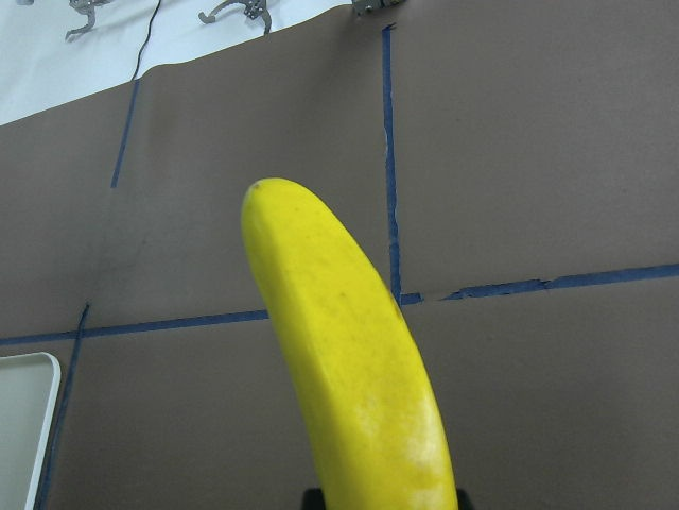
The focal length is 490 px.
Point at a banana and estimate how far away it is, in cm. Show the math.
Pixel: (352, 356)
Endpoints: (288, 366), (407, 329)
Span in pixels = sqrt((407 - 288)^2 + (366 - 329)^2) = 125 px
Physical span ≈ 3.6 cm
Depth = focal length * physical span / span in pixels = 490 * 3.6 / 125 = 14.1 cm
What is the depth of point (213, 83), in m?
0.681
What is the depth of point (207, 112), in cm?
66.2
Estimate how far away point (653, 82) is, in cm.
44.0
